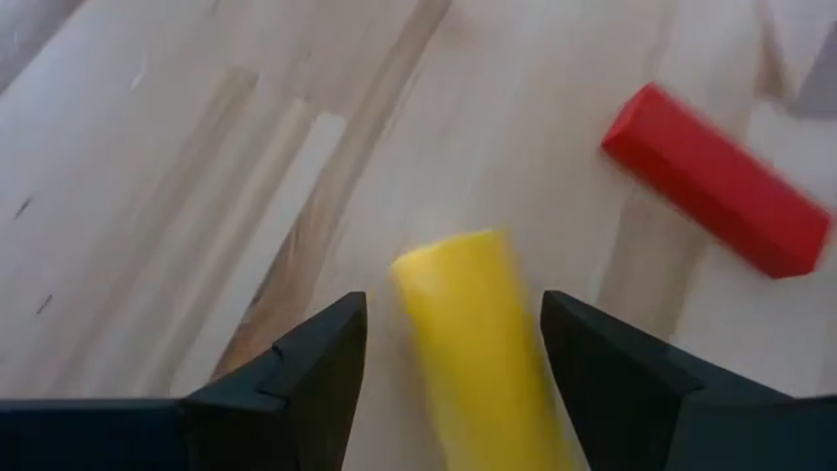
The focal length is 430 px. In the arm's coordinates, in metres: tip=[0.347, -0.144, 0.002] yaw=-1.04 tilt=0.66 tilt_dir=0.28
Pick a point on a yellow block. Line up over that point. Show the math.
Yellow block: at (492, 404)
Spot straight below the gripper: (460, 313)
Gap right in the image: about 0.006 m
Gap up in the image: about -0.022 m
Image right, in the arm's axes = (cos(yaw), sin(yaw)) = (cos(-1.04), sin(-1.04)) = (0.506, -0.862)
Image up, in the arm's axes = (-sin(yaw), cos(yaw)) = (0.862, 0.506)
Move = gap right * image right + gap up * image up = 0.006 * (0.506, -0.862) + (-0.022) * (0.862, 0.506) = (-0.016, -0.016) m
New position = tip + move = (0.347, -0.144) + (-0.016, -0.016) = (0.331, -0.160) m
Distance to move = sqrt((-0.016)^2 + (-0.016)^2) = 0.023 m
Already lined up (within 0.02 m)? 0.023 >= 0.02, so no
